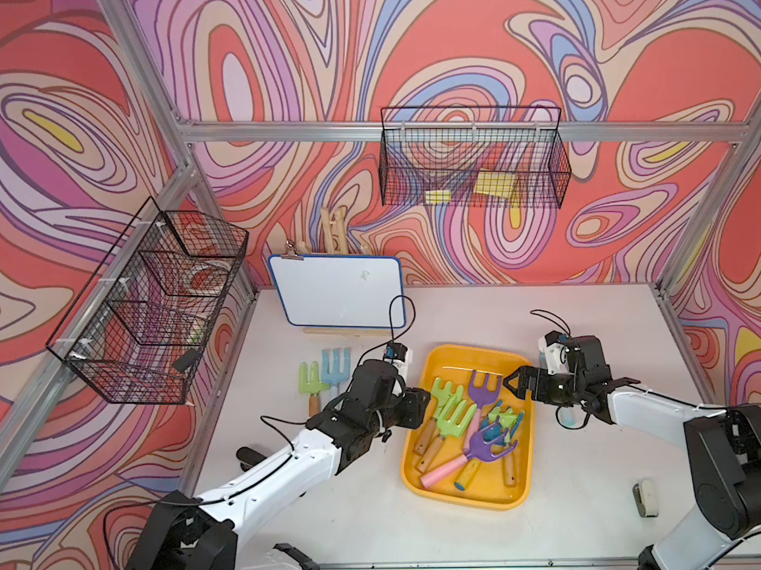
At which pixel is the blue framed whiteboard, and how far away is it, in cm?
(368, 284), 98.8 cm
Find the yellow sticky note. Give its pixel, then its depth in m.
(495, 183), 0.912 m
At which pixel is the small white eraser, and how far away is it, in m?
(646, 494), 0.827 m
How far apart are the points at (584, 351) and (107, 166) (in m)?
0.872
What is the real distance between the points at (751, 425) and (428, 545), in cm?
57.3
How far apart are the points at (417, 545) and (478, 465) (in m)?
0.190
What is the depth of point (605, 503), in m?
0.857
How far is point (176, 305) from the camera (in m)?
0.936
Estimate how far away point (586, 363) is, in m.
0.753
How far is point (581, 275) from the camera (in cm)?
125.0
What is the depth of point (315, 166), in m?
0.996
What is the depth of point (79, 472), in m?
0.682
